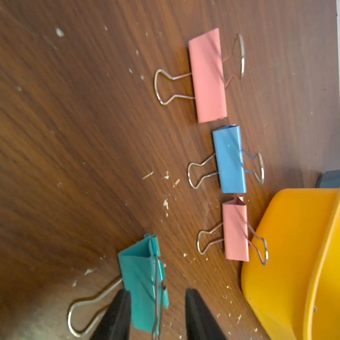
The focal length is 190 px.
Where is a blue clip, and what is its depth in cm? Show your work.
Pixel: (228, 158)
Edge pixels: (225, 126), (225, 193)
Span in the image = 193 - 126 = 67 px
Physical span ≈ 5.3 cm
Distance = focal length × physical span / span in the image = 190 × 5.3 / 67 = 15.0 cm
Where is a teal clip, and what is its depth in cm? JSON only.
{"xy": [142, 283], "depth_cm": 11.5}
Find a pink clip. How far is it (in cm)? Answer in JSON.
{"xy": [207, 74], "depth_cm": 13.2}
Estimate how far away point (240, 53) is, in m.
0.176
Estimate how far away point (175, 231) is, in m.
0.146
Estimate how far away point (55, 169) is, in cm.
9.2
